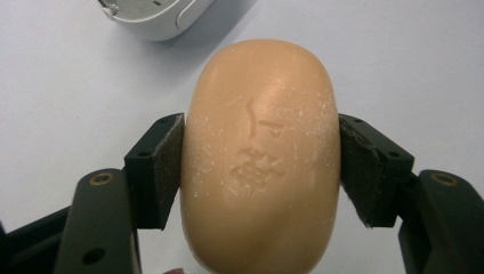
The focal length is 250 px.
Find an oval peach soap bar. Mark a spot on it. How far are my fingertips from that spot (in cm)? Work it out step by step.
Where the fingertips would meet: pixel (253, 126), depth ≈ 10.8 cm
Oval peach soap bar: pixel (259, 186), depth ≈ 7.5 cm
Ahead = object depth − fingertip depth = 7.5 − 10.8 = -3.3 cm
Right of the fingertips ≈ 0.1 cm
Down from the fingertips ≈ 2.0 cm
Distance = √(ahead² + right² + down²) = √((-3.3)² + 0.1² + 2.0²) = 3.9 cm
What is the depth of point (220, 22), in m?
0.22
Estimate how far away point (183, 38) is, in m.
0.22
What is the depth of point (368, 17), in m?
0.21
